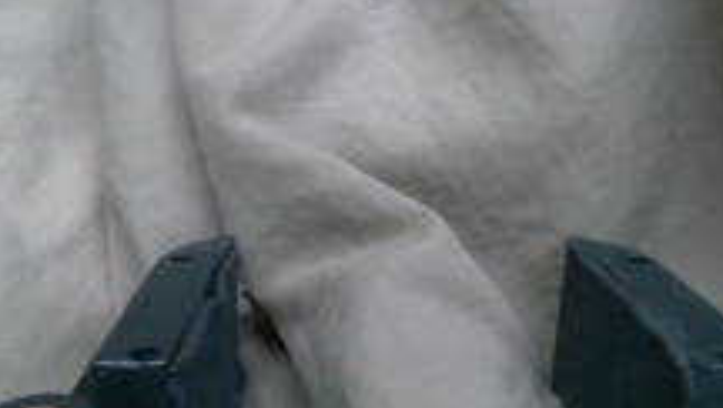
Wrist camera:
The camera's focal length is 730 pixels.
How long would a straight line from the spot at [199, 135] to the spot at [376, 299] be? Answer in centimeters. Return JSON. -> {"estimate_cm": 3.5}
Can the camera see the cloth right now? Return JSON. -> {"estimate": true}
